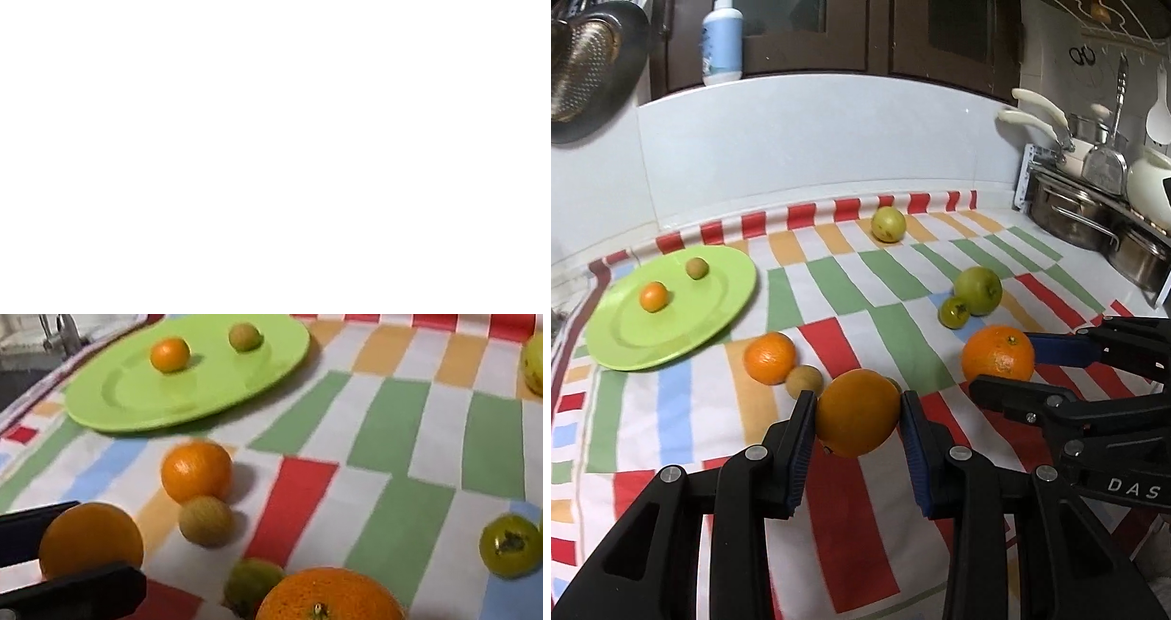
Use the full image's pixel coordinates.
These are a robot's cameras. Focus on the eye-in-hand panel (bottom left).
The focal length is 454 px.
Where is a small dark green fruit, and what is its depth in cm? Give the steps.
Location: (252, 585)
Edge pixels: (231, 611), (266, 560)
Size in pixels = √((266 - 231)² + (611 - 560)²) = 62 px
Physical size ≈ 2.6 cm
Distance from the camera = focal length · physical size / size in pixels = 454 · 2.6 / 62 = 19.0 cm
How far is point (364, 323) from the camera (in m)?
0.429
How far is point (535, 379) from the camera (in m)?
0.304
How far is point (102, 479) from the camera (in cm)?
27.9
